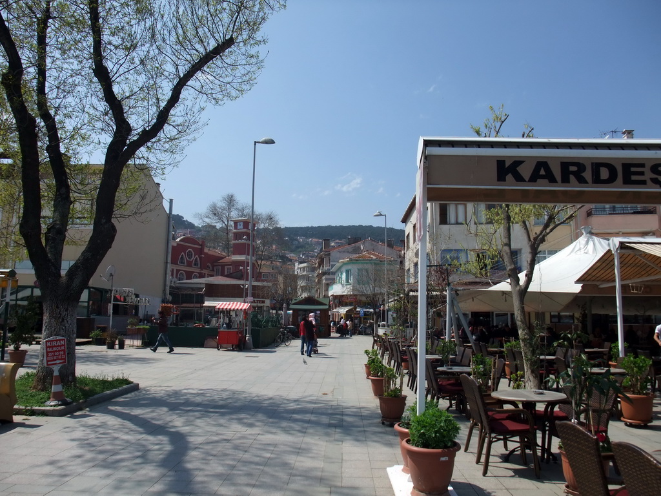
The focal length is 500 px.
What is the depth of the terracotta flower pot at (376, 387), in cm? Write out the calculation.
Edge pixels: (376, 376), (376, 396)
True span: about 36.8 cm
Apparent span = 396 - 376 = 20 px
Distance from the camera = focal length * true span / apparent span = 500 * 36.8 / 20 = 920.0 cm
